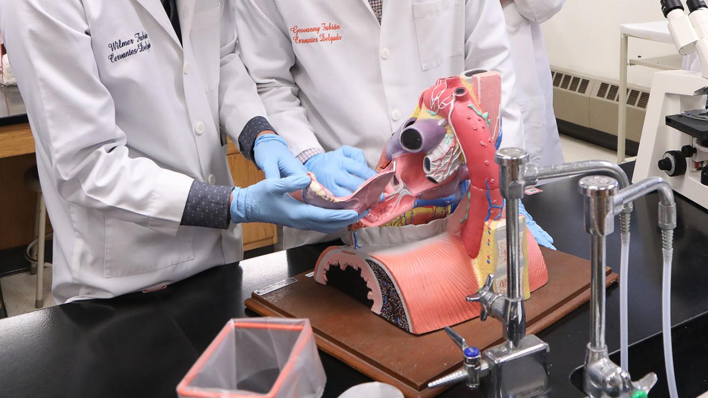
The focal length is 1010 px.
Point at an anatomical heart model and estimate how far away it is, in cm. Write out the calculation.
Position in the image: (432, 213)
Endpoints: (394, 323), (479, 70)
Size in the image = √((479 − 394)² + (323 − 70)²) = 267 px
Physical size ≈ 39.1 cm
Distance = focal length × physical size / size in the image = 1010 × 39.1 / 267 = 147.9 cm
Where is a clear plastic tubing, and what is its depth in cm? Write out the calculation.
Position in the image: (624, 292)
Endpoints: (624, 213), (624, 369)
Size in the image = 369 − 213 = 156 px
Physical size ≈ 19.0 cm
Distance = focal length × physical size / size in the image = 1010 × 19.0 / 156 = 123.0 cm
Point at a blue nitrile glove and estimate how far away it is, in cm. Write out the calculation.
Position in the image: (286, 206)
Endpoints: (233, 196), (361, 217)
Size in the image = √((361 − 233)² + (217 − 196)²) = 130 px
Physical size ≈ 19.3 cm
Distance = focal length × physical size / size in the image = 1010 × 19.3 / 130 = 149.9 cm
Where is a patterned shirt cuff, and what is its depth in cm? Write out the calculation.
Position in the image: (207, 206)
Endpoints: (180, 223), (233, 189)
Size in the image = √((233 − 180)² + (223 − 189)²) = 63 px
Physical size ≈ 9.6 cm
Distance = focal length × physical size / size in the image = 1010 × 9.6 / 63 = 153.9 cm
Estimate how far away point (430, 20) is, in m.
1.741
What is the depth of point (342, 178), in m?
1.560
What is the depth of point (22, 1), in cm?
142.8
